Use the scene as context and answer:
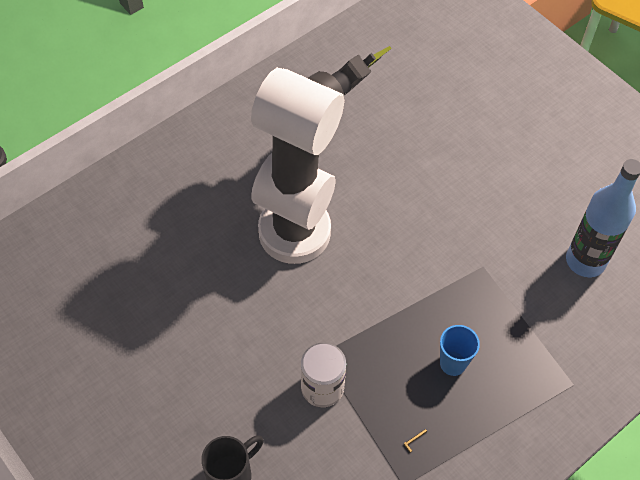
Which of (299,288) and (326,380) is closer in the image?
(326,380)

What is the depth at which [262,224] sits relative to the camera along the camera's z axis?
5.925 ft

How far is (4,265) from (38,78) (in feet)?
5.066

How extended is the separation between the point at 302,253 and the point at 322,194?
147 mm

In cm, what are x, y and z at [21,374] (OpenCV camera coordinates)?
(-51.6, 23.2, 168.8)

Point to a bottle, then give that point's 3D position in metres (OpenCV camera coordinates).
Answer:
(604, 223), at (0.479, -0.028, 1.643)

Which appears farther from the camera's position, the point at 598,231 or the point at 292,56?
the point at 292,56

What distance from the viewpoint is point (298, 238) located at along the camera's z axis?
177.9cm

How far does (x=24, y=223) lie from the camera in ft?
6.045

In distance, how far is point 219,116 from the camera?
1.976 m

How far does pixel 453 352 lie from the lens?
1710 mm

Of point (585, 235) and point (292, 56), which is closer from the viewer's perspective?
point (585, 235)

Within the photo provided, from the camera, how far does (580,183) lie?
190.2 centimetres

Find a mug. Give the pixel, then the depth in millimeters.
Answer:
[229, 458], 1612 millimeters

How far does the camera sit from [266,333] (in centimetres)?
173.2

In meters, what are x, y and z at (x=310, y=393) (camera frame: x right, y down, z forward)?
(-0.016, 0.254, 1.618)

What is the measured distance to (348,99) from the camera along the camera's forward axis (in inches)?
78.80

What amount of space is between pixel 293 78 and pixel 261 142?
434mm

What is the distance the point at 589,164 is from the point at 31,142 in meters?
1.835
